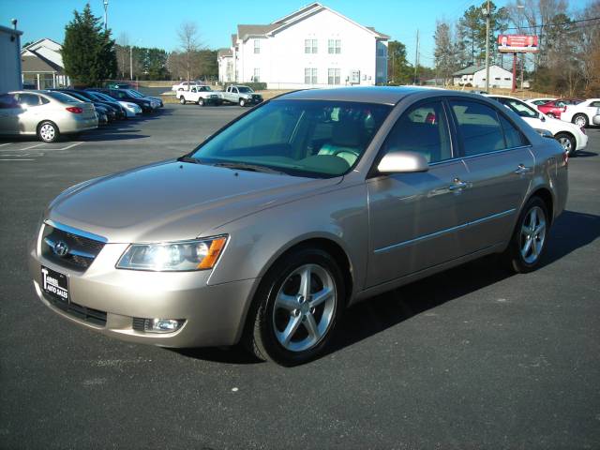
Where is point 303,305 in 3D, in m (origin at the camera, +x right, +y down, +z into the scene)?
(0.02, 0.48, 4.04)

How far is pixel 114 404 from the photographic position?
3.52 meters

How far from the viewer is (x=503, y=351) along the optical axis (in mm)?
4340

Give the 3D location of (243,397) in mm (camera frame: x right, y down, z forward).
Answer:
(-306, 927, 3621)

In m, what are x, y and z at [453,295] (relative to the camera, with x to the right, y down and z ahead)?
(1.26, 0.58, 5.53)

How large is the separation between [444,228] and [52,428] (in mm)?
2955

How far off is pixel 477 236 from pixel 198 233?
2.61 metres

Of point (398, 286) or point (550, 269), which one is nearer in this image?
point (398, 286)

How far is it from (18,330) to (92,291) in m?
1.30

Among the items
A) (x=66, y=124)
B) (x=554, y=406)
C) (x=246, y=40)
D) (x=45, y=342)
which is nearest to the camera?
(x=554, y=406)

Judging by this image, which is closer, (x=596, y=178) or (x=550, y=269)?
(x=550, y=269)

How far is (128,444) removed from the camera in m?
3.14

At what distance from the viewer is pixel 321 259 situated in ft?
13.2

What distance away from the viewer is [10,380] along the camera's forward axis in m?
3.78

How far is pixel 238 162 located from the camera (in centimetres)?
477

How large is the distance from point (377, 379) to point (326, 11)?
233ft

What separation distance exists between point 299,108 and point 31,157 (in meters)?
13.4

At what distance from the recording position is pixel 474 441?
126 inches

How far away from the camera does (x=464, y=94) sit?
18.2 ft

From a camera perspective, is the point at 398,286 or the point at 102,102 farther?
the point at 102,102

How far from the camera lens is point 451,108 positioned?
5.26 m

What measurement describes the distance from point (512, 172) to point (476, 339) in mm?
1735

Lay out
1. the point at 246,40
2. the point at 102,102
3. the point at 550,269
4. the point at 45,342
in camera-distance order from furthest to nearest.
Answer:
1. the point at 246,40
2. the point at 102,102
3. the point at 550,269
4. the point at 45,342
